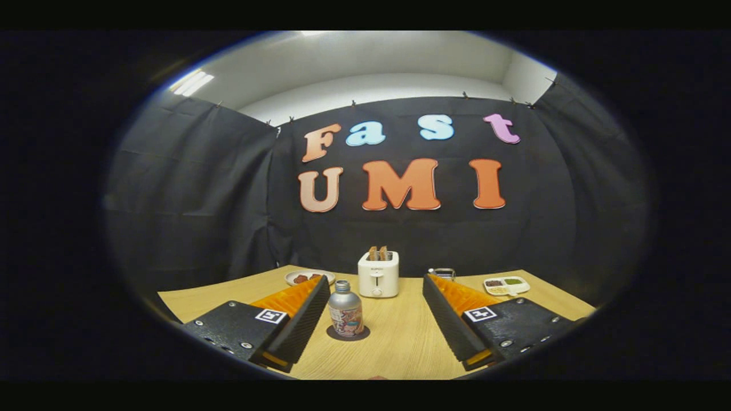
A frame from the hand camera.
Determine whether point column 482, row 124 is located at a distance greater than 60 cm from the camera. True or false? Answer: true
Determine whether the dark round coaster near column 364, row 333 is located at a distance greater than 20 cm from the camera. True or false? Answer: true
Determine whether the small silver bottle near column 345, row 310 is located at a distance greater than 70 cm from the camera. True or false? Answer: false
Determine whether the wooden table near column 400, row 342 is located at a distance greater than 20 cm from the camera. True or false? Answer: true
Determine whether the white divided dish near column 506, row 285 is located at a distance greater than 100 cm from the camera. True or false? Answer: false
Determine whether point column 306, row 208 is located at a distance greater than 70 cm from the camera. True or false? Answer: true
